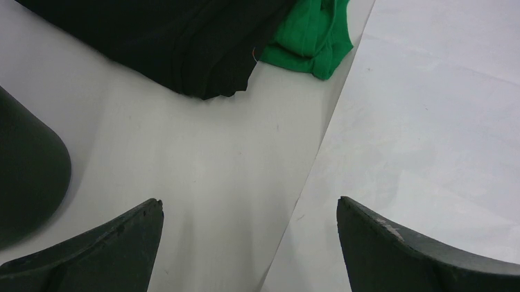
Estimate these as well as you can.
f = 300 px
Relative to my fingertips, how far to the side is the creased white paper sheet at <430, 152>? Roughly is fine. Right 14 cm
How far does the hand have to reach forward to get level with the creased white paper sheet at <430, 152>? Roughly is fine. 7 cm
